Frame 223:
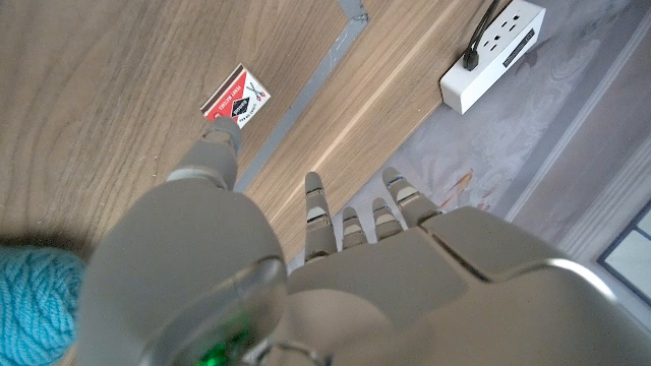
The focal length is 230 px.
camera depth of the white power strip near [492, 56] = 0.334m
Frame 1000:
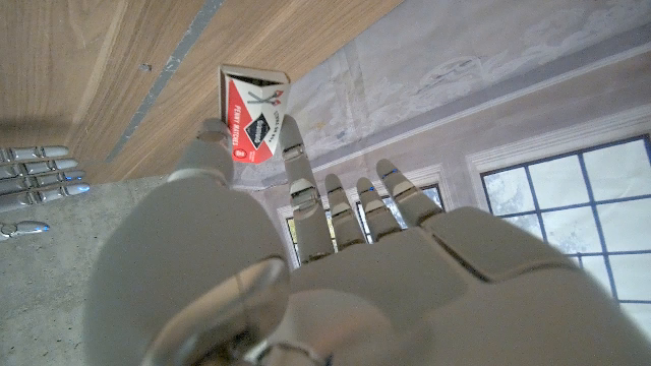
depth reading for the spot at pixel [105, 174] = 0.675m
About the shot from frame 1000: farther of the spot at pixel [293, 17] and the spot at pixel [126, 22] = the spot at pixel [293, 17]
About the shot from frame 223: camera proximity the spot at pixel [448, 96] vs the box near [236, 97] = the box near [236, 97]
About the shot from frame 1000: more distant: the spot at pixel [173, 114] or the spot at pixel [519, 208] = the spot at pixel [173, 114]
